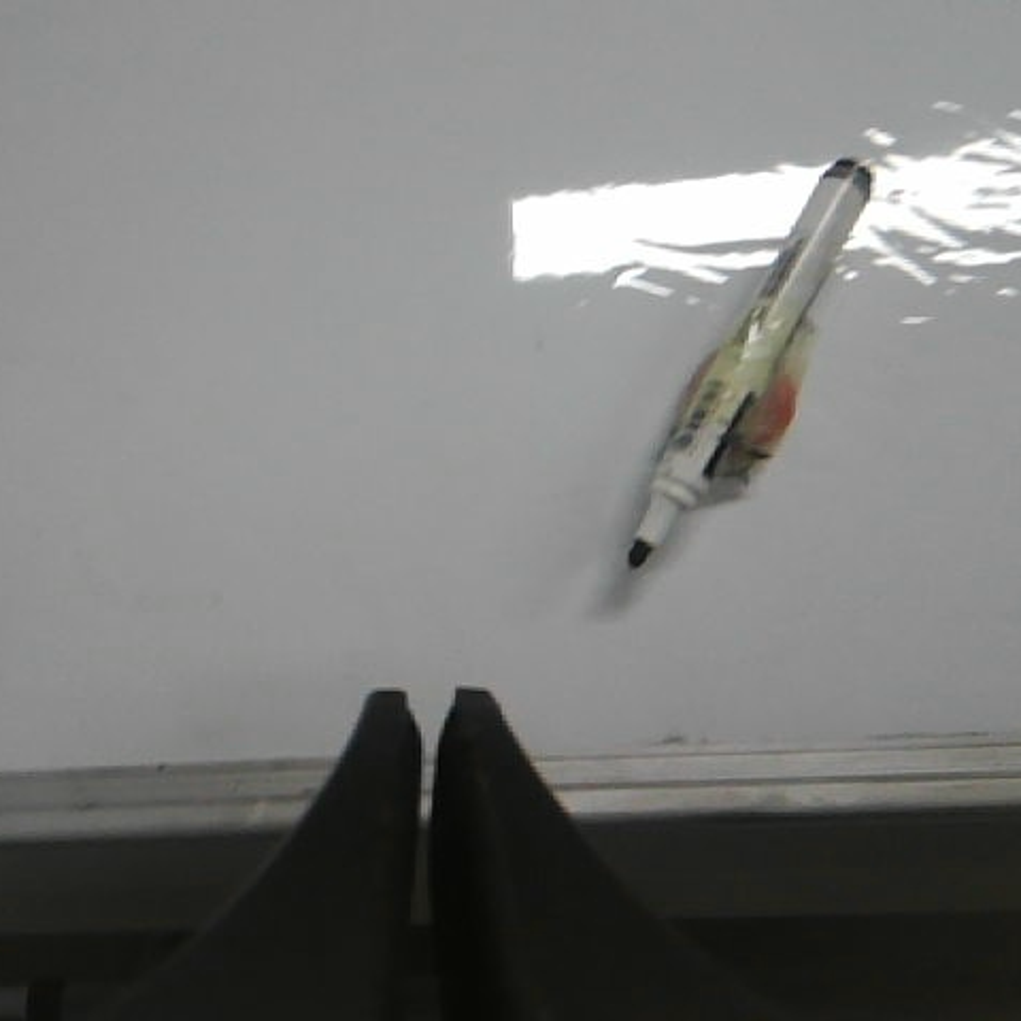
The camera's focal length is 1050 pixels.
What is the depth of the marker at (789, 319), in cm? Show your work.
Physical size ~ 12.9 cm
Edges: (643, 563), (871, 184)
Size in the image = sqrt((871 - 643)**2 + (563 - 184)**2) = 442 px
Distance from the camera = focal length * physical size / size in the image = 1050 * 12.9 / 442 = 30.6 cm
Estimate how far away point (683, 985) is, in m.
0.07
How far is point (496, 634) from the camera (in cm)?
29.6
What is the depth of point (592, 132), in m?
0.34
